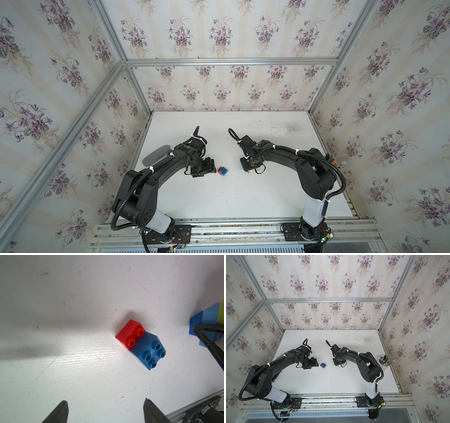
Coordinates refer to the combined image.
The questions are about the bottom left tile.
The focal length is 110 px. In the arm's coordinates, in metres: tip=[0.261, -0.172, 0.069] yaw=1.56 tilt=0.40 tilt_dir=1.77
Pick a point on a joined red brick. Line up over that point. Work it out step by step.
Joined red brick: at (129, 333)
Going straight down, the gripper lands at: (90, 368)
Offset right in the image ≈ 0.046 m
Offset up in the image ≈ 0.044 m
Image right, in the arm's axes = (cos(yaw), sin(yaw)) = (cos(1.56), sin(1.56)) = (0.011, 1.000)
Image up, in the arm's axes = (-sin(yaw), cos(yaw)) = (-1.000, 0.011)
Move = offset right × image right + offset up × image up = 0.046 × (0.011, 1.000) + 0.044 × (-1.000, 0.011) = (-0.043, 0.046) m
Goal = tip + move = (0.261, -0.172) + (-0.043, 0.046) = (0.218, -0.126) m
Length of the move = √((-0.043)² + 0.046²) = 0.063 m
Lined up to begin with (within 0.02 m)? 0.063 ≥ 0.02, so no
